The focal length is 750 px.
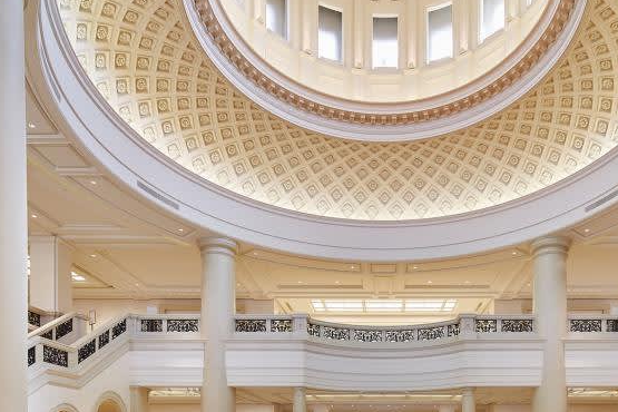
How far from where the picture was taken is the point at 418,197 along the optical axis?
2077 centimetres

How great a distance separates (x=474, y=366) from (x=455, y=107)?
653 centimetres

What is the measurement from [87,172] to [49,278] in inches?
216

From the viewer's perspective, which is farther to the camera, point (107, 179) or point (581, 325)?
point (581, 325)

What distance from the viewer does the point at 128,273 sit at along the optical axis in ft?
79.8

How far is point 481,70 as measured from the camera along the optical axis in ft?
62.8

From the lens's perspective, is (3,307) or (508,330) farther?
(508,330)

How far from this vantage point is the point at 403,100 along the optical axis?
2002cm

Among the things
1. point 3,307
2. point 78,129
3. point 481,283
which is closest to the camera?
point 3,307

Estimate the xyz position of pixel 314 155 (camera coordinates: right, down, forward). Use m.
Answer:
(0.17, -1.33, 19.92)

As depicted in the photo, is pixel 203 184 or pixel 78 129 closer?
pixel 78 129

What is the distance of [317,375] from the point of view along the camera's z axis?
19533 mm

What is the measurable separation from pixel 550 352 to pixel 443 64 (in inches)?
318

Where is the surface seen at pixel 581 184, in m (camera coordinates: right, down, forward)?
(6.29, -0.50, 16.88)

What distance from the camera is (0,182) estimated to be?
761cm

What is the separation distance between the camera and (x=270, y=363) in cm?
1889

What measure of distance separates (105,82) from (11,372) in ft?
30.2

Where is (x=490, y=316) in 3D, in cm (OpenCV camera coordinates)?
(466, 285, 1903)

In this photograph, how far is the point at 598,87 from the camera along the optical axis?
52.4 feet

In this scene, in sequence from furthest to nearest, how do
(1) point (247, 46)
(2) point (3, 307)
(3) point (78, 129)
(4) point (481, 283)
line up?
(4) point (481, 283) → (1) point (247, 46) → (3) point (78, 129) → (2) point (3, 307)

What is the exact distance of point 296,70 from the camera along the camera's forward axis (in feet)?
65.1

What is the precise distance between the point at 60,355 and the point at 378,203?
29.5ft

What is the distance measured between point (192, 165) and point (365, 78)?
552cm
